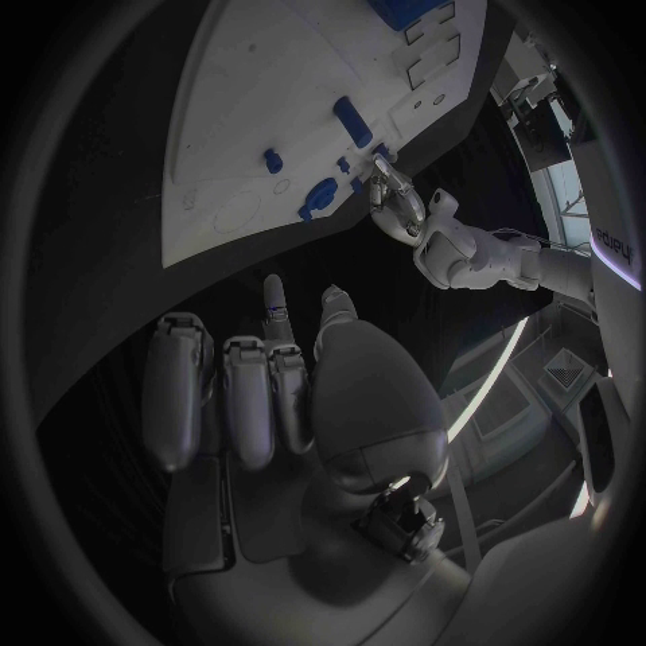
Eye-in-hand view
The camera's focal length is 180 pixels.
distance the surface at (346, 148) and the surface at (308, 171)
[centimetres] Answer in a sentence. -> I get 6 cm.
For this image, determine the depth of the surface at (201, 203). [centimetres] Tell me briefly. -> Looks like 13 cm.
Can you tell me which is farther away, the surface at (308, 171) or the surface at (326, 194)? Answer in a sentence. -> That would be the surface at (326, 194).
